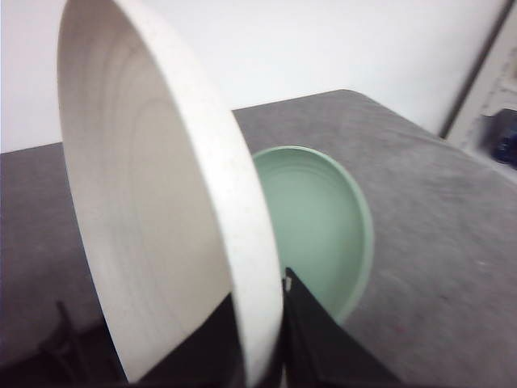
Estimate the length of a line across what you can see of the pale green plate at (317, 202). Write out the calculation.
Real span ≈ 17.1 cm
Edge pixels: (301, 147), (346, 317)
Apparent span = √((346 − 301)² + (317 − 147)²) = 176 px
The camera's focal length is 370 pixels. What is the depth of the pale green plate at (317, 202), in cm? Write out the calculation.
Depth = focal length × real span / apparent span = 370 × 17.1 / 176 = 35.9 cm
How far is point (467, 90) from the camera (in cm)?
127.0
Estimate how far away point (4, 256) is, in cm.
42.7
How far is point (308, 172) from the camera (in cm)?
39.1
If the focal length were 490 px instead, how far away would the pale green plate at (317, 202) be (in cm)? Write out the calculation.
Depth = focal length × real span / apparent span = 490 × 17.1 / 176 = 47.6 cm
